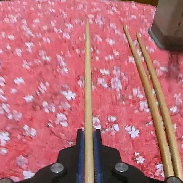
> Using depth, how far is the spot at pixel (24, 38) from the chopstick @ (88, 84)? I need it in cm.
13.0
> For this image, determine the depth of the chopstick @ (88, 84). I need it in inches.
6.5
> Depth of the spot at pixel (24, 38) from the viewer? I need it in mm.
221
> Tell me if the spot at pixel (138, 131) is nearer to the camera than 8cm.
no
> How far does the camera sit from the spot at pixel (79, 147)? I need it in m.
0.092
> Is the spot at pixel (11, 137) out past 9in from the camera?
no
